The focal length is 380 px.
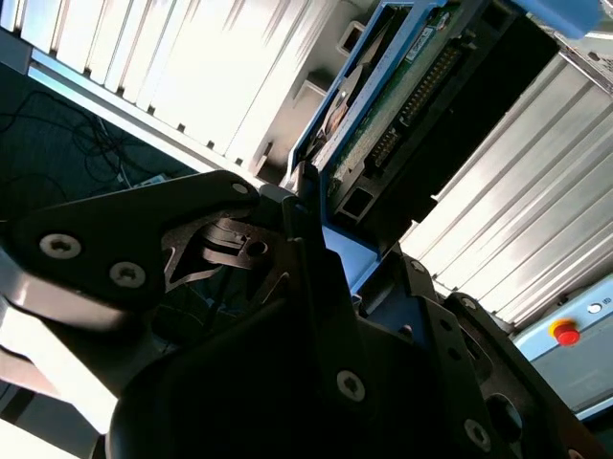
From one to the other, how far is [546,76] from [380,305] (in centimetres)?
41.1

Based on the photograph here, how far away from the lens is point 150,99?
444mm

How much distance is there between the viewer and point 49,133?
4.418ft

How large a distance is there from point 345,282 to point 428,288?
0.134 feet

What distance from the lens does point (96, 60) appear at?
42.5cm

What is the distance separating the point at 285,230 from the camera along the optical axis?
0.106 meters

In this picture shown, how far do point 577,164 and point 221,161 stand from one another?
433 millimetres

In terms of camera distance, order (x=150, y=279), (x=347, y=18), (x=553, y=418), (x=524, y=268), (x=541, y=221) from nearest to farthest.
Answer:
1. (x=150, y=279)
2. (x=553, y=418)
3. (x=347, y=18)
4. (x=541, y=221)
5. (x=524, y=268)

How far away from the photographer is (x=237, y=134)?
0.461 m

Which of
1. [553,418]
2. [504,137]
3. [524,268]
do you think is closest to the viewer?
[553,418]

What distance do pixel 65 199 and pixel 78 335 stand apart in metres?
1.682

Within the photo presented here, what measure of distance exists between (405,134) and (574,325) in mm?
565

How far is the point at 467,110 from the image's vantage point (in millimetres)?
111

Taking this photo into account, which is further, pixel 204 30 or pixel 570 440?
pixel 204 30

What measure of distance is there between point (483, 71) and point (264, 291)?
8.6 cm

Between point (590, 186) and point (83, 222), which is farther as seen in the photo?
point (590, 186)

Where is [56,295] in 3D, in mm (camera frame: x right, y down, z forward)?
(-42, 12, 63)

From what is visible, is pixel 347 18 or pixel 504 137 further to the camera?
pixel 504 137

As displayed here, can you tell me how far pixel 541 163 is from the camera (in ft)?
1.491

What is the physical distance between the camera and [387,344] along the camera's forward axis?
8.9cm

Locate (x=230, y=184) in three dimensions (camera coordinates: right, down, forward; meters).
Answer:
(-0.022, -0.013, 0.109)

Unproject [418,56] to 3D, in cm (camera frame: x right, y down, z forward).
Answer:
(3.6, -5.5, 12.1)

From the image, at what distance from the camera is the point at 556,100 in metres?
0.416
